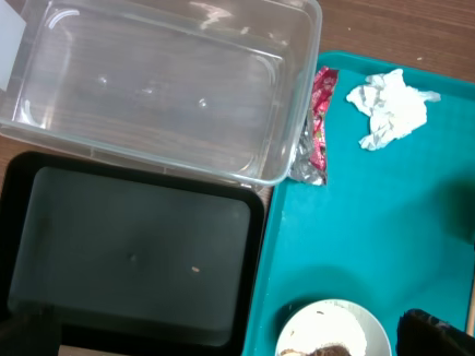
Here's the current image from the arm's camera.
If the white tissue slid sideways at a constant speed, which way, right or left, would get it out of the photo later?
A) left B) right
A
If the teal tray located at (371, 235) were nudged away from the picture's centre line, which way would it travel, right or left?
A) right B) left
A
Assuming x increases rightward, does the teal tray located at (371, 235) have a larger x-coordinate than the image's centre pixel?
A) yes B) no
A
